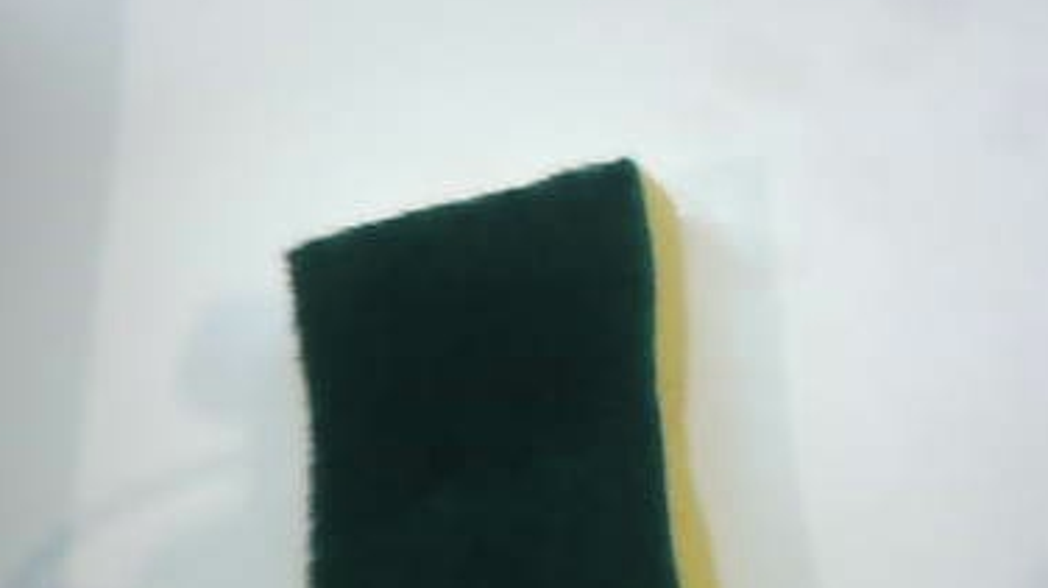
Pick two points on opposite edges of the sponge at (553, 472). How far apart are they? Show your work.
Actual size ~ 6.8 cm
Edges: (310, 483), (689, 467)
Size in pixels = sqrt((689 - 310)**2 + (483 - 467)**2) = 379 px
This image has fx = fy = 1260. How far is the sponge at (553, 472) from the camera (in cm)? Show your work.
Distance from the camera = focal length * actual size / size in pixels = 1260 * 6.8 / 379 = 22.6 cm
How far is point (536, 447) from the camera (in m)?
0.216
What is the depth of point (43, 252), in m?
0.310
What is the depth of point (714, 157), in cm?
24.1
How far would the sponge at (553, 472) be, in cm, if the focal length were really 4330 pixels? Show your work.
Distance from the camera = focal length * actual size / size in pixels = 4330 * 6.8 / 379 = 77.7 cm
